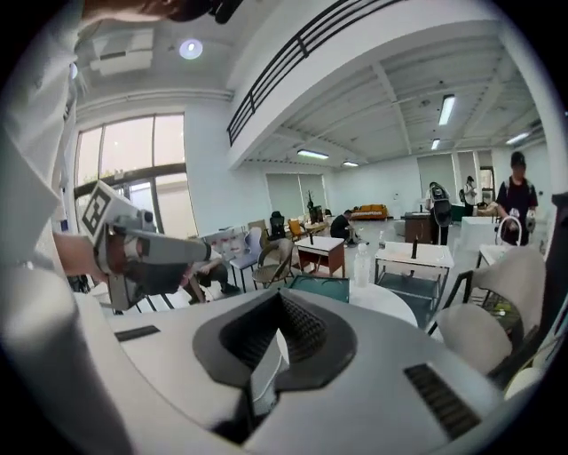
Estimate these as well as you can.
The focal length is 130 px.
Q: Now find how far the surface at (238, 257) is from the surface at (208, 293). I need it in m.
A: About 1.577 meters, straight-line.
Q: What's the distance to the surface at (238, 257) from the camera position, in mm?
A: That's 3426 millimeters.
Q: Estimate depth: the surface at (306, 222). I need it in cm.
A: It's roughly 556.8 centimeters from the lens.
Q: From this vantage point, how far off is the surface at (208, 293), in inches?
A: 73.5 inches.
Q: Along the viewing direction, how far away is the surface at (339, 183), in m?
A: It's about 5.830 meters away.
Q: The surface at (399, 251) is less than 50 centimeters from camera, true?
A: no
